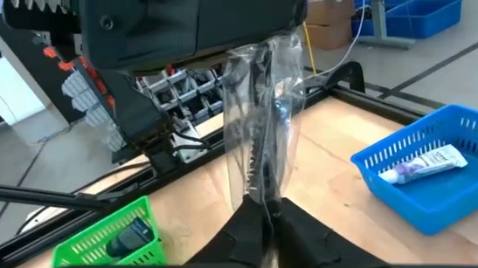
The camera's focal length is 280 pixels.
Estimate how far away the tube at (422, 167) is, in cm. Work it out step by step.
Real span ≈ 2.6 cm
Edges: (419, 155), (425, 175)
Span in the image = √((425 - 419)² + (175 - 155)²) = 21 px
Depth = focal length × real span / span in the image = 280 × 2.6 / 21 = 34.7 cm
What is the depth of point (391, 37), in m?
2.76
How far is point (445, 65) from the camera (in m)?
2.09
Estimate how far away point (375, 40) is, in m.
2.86
